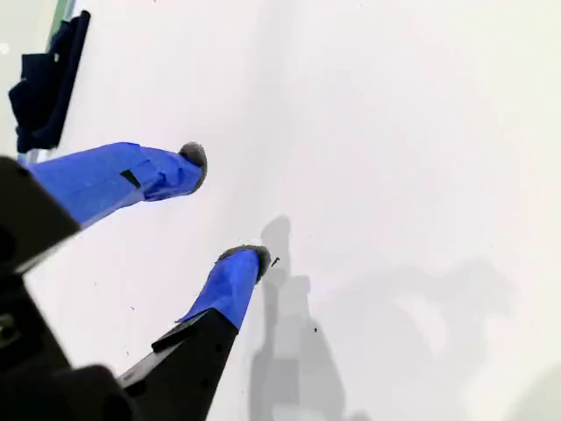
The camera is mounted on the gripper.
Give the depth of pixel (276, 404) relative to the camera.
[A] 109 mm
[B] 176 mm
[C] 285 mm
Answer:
B
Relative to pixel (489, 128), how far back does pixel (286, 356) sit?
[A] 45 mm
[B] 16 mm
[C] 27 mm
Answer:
A
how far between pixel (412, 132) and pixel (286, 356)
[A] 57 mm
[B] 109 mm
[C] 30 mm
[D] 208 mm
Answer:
B
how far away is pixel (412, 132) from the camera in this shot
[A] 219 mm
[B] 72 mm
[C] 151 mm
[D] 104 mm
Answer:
C
